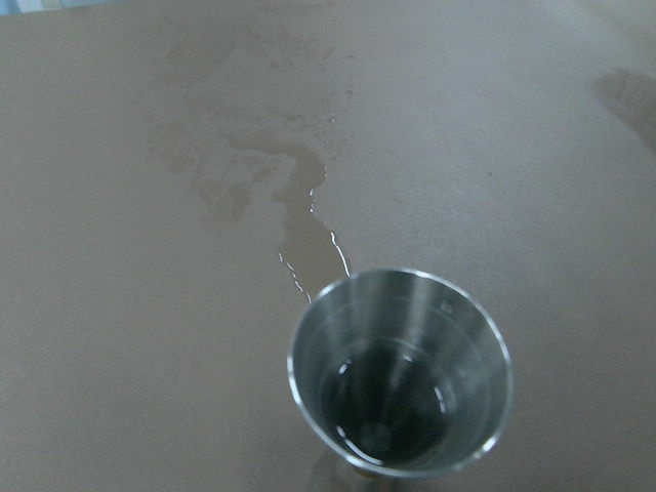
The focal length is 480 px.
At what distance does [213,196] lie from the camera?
0.960ft

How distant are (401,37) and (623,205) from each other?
9.43 inches

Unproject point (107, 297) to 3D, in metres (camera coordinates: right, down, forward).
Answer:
(-0.113, 0.025, 0.243)

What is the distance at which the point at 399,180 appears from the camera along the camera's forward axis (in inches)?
12.14

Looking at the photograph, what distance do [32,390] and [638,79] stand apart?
484mm

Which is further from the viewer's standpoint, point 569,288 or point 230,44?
point 230,44

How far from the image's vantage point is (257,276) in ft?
0.839

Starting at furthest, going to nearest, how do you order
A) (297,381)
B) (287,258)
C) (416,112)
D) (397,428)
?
(416,112) → (287,258) → (397,428) → (297,381)

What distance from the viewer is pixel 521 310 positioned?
0.249 meters

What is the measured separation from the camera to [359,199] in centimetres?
29.7

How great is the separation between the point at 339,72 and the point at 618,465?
322 millimetres

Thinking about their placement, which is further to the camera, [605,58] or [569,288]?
[605,58]

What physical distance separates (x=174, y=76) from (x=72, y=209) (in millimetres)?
149

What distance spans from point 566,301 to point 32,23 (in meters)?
0.479

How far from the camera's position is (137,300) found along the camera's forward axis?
243mm

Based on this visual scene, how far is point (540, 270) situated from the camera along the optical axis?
267 mm

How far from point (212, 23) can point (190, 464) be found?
0.381 m

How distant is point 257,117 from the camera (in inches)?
13.58

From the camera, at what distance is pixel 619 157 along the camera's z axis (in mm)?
335

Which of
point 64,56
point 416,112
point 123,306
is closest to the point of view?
point 123,306

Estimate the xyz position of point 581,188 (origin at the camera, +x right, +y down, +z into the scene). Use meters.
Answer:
(0.166, -0.040, 0.312)

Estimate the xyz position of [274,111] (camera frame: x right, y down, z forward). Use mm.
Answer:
(-40, -101, 351)

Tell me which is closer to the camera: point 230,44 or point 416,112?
point 416,112
